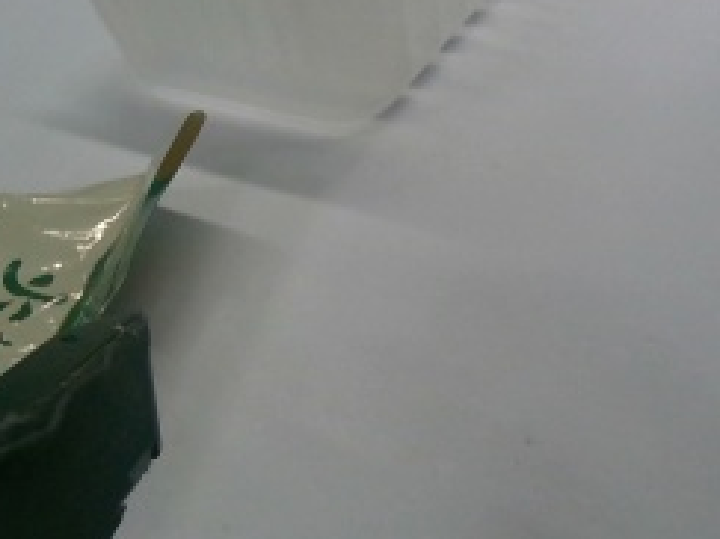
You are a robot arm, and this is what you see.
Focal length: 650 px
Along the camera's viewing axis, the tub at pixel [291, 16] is 21.1 cm out.
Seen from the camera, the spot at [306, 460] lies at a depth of 15.9 cm.
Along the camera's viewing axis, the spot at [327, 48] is 21.9 cm out.
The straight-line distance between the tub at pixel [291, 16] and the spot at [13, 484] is 18.1 cm.
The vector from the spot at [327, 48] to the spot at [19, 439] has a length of 18.1 cm.
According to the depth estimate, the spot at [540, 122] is 23.4 cm from the camera.
